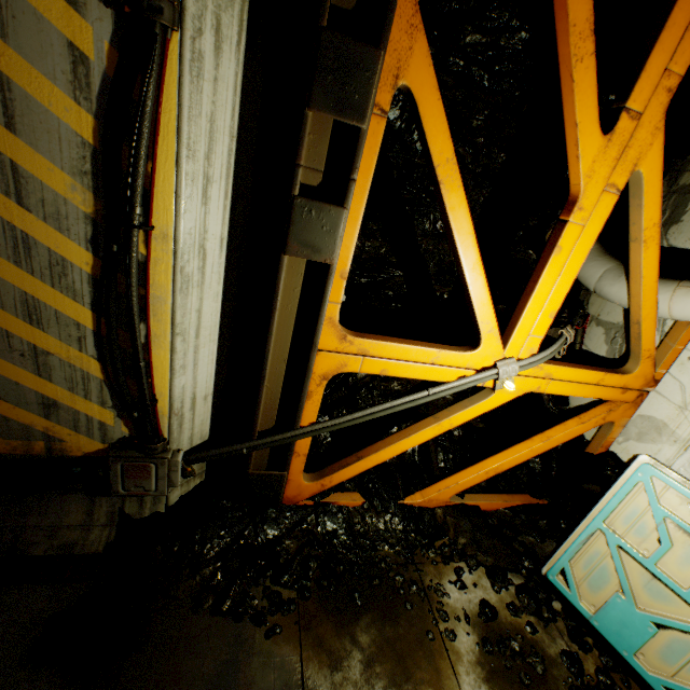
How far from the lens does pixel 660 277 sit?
13.4 ft

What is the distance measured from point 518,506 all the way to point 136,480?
525 cm

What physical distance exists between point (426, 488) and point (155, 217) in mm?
4642

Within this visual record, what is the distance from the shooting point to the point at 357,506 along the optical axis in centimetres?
463

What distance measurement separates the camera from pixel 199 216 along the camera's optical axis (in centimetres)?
276

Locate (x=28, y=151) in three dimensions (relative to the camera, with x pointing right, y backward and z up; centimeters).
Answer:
(-210, -229, 128)

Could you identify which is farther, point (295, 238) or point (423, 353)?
point (423, 353)

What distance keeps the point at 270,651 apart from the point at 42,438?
115 inches

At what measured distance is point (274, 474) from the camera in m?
4.01

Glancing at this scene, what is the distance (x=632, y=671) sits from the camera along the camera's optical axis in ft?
12.4

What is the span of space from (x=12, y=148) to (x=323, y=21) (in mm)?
2204

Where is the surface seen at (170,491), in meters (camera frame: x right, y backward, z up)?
(-1.95, -3.87, -1.64)

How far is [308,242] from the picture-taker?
286 cm

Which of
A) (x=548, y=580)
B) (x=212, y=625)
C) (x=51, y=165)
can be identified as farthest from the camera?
(x=548, y=580)

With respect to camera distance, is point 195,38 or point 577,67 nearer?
point 195,38

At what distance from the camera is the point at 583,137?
2949mm

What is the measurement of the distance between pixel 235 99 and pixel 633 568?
6018 millimetres

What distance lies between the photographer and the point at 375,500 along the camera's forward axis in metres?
4.64

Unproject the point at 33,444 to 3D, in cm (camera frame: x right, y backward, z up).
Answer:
(-297, -329, -95)

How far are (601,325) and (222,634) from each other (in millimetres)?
6437

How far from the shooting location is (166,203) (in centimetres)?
257

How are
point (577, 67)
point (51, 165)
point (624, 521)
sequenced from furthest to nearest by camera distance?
point (624, 521)
point (577, 67)
point (51, 165)

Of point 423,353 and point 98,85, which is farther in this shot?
point 423,353
